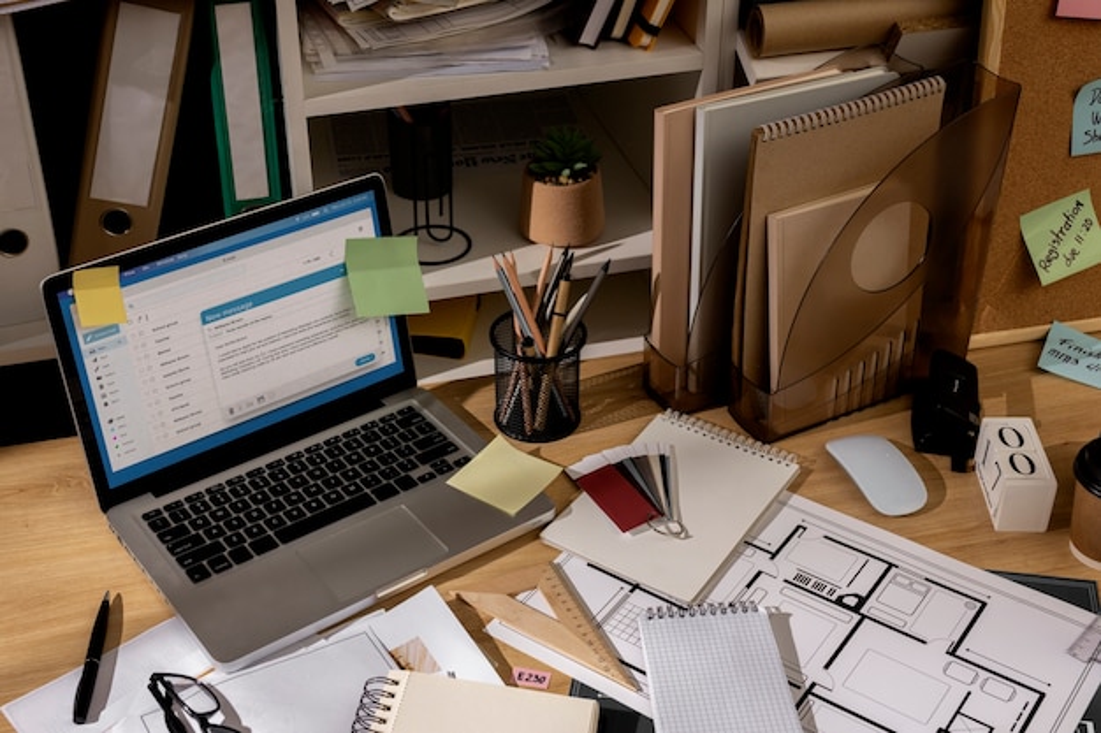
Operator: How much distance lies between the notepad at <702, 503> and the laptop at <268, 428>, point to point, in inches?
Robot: 14.6 inches
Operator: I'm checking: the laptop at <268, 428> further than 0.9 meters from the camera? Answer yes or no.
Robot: yes
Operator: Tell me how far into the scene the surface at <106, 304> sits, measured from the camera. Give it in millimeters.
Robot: 1665 millimeters
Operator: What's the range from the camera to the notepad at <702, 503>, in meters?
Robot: 1.757 meters
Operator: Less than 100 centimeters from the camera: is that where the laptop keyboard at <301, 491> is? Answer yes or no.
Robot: no
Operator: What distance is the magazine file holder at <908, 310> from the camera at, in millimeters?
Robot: 1873 millimeters
